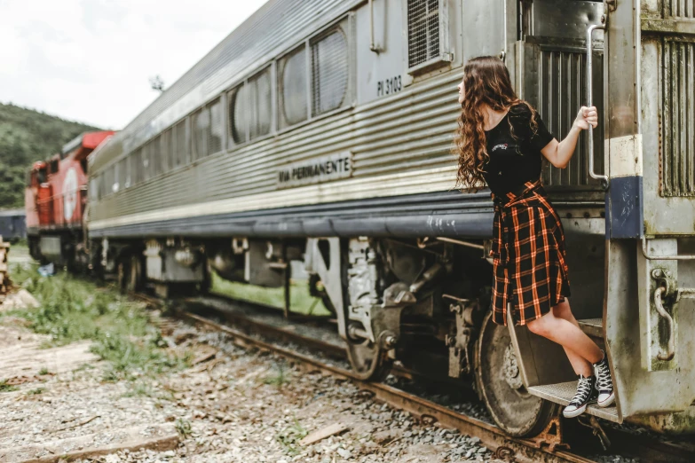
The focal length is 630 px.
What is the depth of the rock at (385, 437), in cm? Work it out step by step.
Opposite edges: (372, 438), (403, 433)
Physical size ≈ 21.8 cm
Size in the image = √((403 − 372)² + (438 − 433)²) = 31 px
Depth = focal length × physical size ÷ size in the image = 630 × 21.8 ÷ 31 = 443.0 cm
